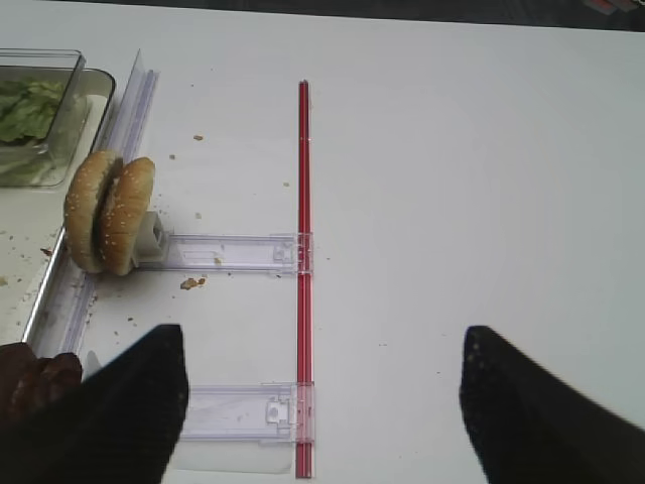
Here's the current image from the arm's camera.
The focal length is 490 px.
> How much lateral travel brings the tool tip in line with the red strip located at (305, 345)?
left: 0.013 m
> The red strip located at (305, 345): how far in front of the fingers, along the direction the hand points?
approx. 0.203 m
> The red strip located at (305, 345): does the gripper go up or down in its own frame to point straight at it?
down
